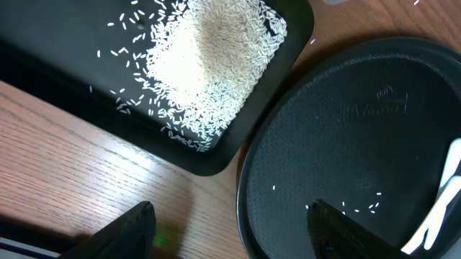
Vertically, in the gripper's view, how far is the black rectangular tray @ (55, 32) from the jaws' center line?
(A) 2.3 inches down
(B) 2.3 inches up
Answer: (B)
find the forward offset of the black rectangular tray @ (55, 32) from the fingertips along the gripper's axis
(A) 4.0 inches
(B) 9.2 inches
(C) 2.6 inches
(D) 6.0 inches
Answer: (D)
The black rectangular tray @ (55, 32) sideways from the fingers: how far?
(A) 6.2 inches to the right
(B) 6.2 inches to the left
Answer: (B)
